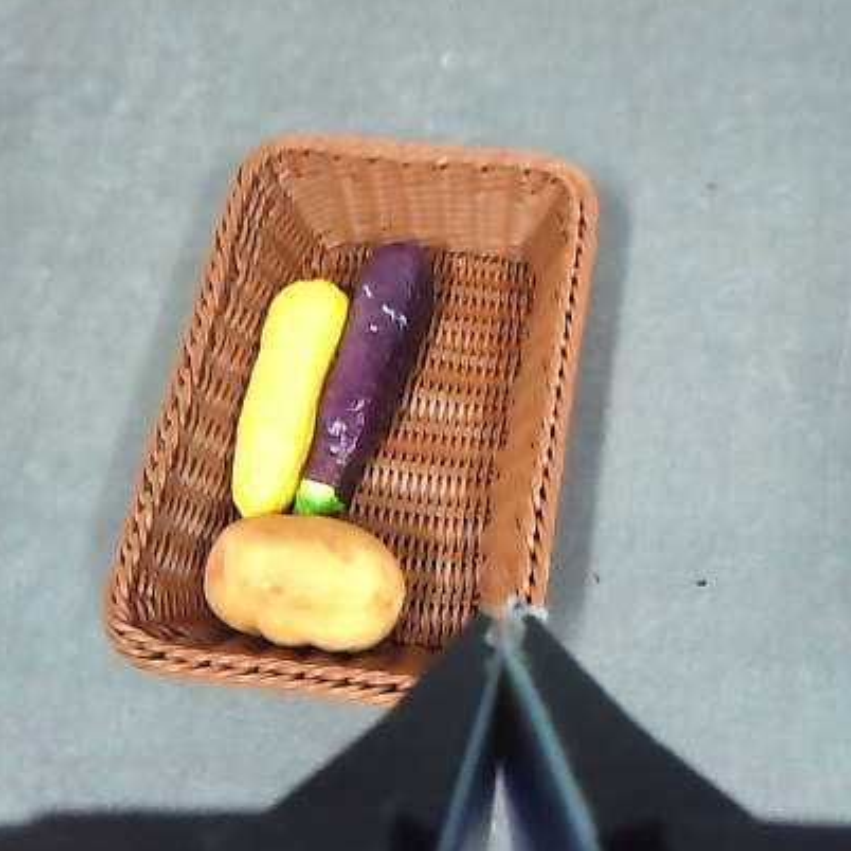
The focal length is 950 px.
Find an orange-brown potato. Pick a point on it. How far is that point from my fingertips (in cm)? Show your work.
Where the fingertips would meet: at (521, 677), depth ≈ 12.3 cm
Orange-brown potato: at (303, 581), depth ≈ 42.2 cm
Ahead = object depth − fingertip depth = 42.2 − 12.3 = 29.9 cm
Right of the fingertips ≈ -9.4 cm
Down from the fingertips ≈ 2.9 cm
Straight-line distance = √(ahead² + right² + down²) = √(29.9² + (-9.4)² + 2.9²) = 31.5 cm
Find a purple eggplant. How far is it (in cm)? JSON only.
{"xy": [367, 373], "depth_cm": 48.1}
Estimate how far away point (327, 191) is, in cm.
53.4
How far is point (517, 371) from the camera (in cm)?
52.3
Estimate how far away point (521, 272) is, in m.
0.55
